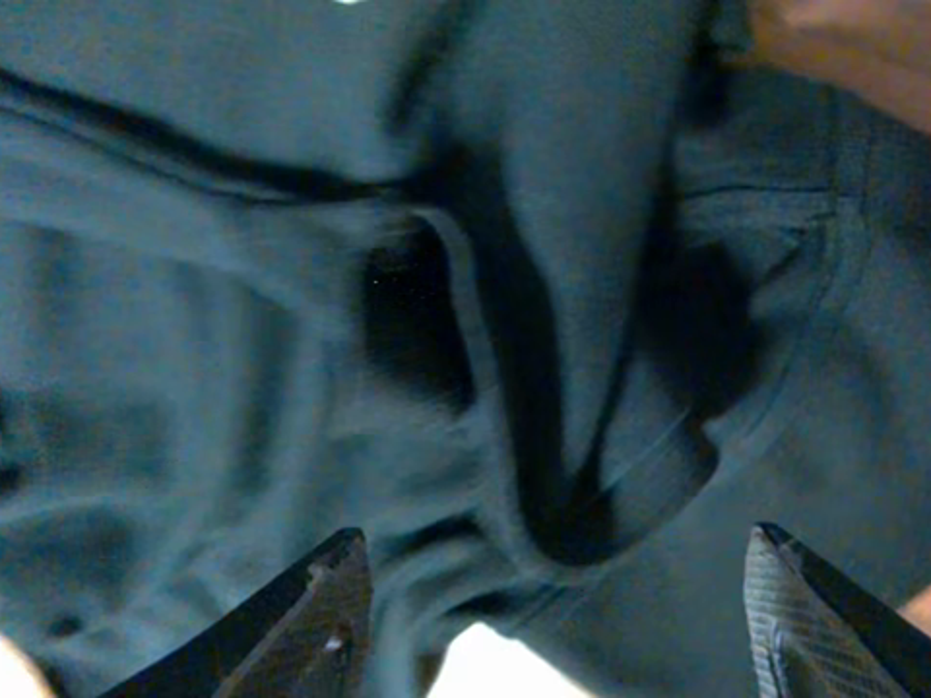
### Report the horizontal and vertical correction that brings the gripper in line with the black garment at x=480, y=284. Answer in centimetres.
Shift 2.0 cm left and 1.6 cm up.

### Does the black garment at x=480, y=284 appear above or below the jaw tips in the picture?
The black garment at x=480, y=284 appears above the jaw tips in the picture.

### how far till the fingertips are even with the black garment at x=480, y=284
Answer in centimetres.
Still 8.8 cm.

